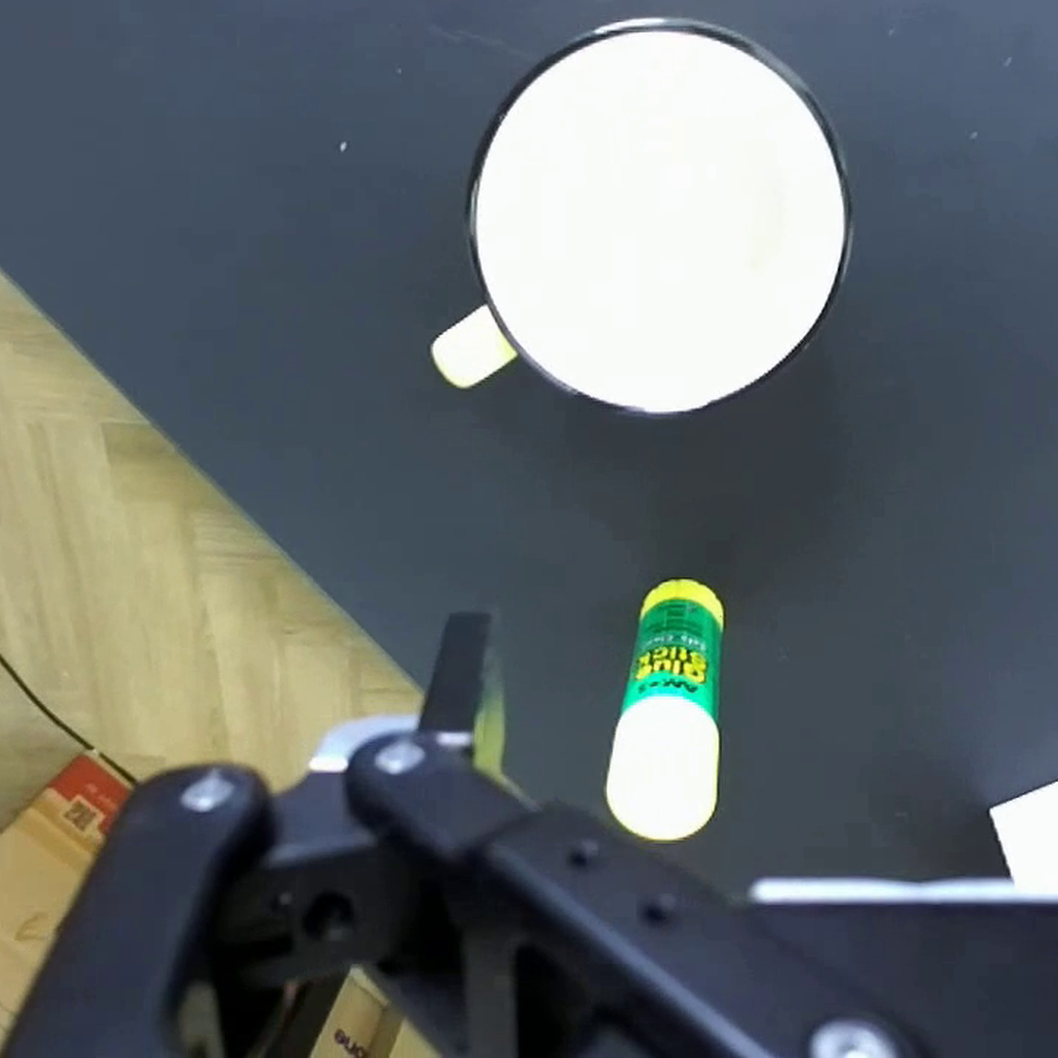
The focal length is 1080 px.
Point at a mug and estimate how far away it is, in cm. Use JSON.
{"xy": [657, 171], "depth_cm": 25.9}
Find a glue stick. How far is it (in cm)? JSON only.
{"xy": [664, 754], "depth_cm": 30.0}
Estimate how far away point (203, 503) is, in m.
1.225
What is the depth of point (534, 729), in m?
0.425
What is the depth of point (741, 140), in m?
0.254
